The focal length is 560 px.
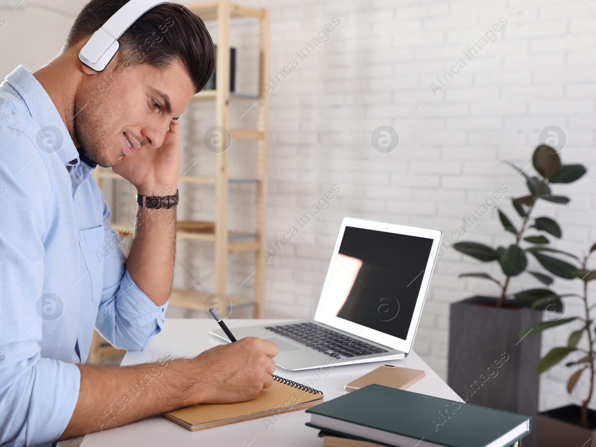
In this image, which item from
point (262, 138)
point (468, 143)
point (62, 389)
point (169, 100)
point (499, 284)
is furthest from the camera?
point (262, 138)

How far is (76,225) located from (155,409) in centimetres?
44

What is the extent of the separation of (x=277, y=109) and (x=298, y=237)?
0.76 m

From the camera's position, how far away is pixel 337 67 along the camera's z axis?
3.07m

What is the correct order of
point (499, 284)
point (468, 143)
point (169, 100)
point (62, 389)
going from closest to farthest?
point (62, 389), point (169, 100), point (499, 284), point (468, 143)

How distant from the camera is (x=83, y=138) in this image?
1123 mm

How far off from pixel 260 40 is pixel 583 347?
2259mm

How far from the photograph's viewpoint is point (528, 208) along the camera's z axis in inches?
96.9

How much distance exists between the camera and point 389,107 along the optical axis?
9.53 feet

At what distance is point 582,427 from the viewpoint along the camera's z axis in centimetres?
201

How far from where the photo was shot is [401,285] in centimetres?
125

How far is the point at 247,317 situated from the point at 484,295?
4.79 feet

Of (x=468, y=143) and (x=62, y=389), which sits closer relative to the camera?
(x=62, y=389)

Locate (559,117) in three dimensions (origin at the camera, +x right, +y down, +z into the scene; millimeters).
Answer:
(1136, -459, 2438)

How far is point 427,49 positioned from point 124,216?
2333 millimetres

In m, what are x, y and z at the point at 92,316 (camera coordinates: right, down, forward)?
(-0.45, 0.21, 1.24)

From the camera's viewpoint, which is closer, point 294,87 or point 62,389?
point 62,389

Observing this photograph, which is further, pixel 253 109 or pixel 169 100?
pixel 253 109

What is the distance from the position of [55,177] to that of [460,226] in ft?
6.94

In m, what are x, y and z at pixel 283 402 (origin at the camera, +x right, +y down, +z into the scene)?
(-0.02, 0.30, 0.94)

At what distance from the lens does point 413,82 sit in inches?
111

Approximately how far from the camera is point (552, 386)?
2.51 metres

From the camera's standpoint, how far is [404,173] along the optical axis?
2868 millimetres
